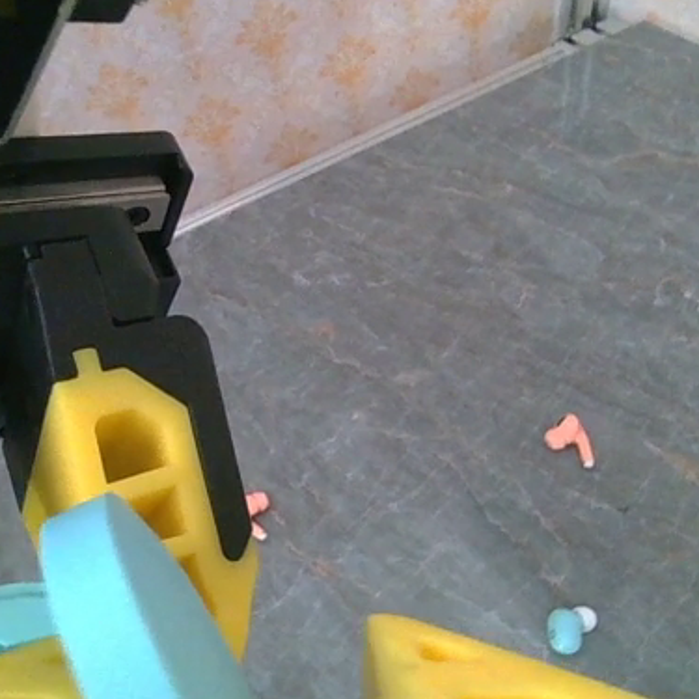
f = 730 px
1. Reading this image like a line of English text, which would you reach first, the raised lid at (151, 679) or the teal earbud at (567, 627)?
the raised lid
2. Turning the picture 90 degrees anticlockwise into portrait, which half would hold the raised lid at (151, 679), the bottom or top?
bottom
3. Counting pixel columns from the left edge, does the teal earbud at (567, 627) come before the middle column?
no
